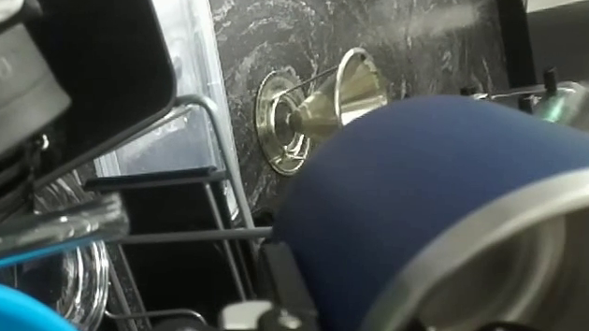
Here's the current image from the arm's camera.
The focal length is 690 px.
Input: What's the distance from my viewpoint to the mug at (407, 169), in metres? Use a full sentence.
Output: From where the picture was taken, the mug at (407, 169) is about 0.144 meters away.
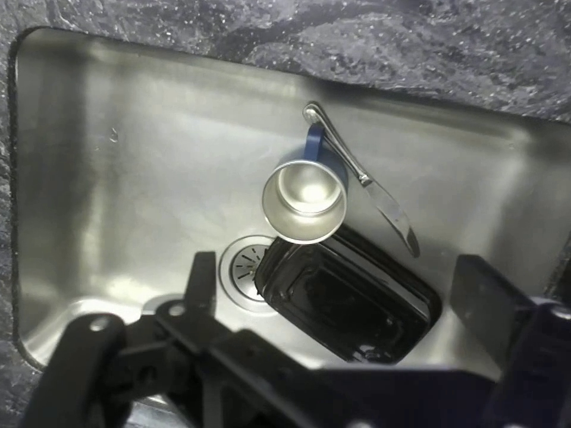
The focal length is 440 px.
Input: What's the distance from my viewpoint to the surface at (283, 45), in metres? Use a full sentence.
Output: From where the picture was taken, the surface at (283, 45) is about 0.364 meters away.
